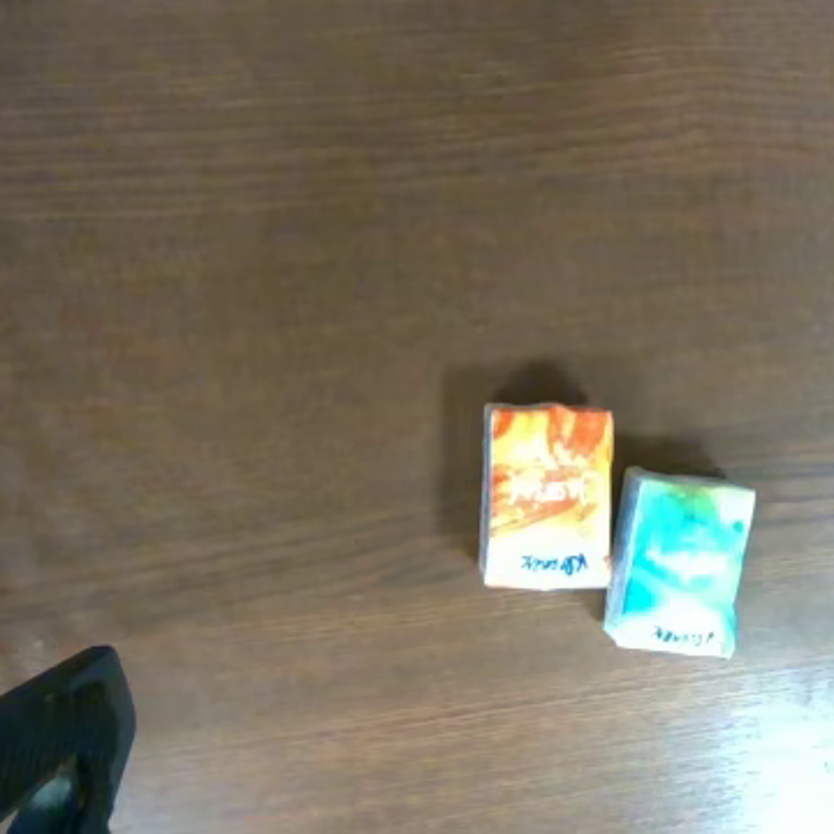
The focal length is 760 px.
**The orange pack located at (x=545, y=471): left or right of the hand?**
right

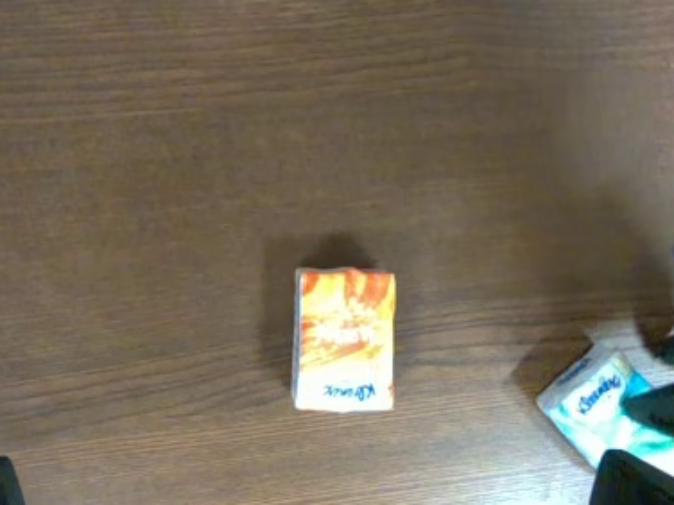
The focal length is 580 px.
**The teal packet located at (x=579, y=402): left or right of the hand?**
right

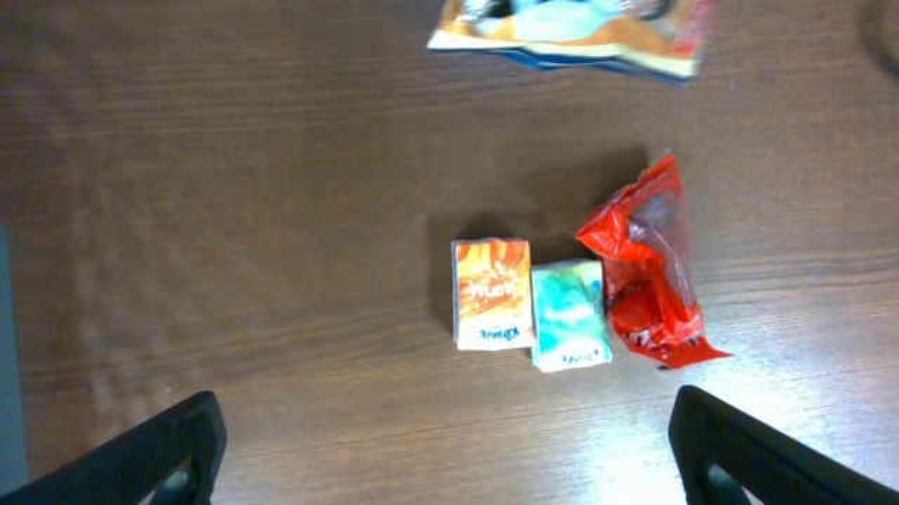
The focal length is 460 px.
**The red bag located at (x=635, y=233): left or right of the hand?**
right

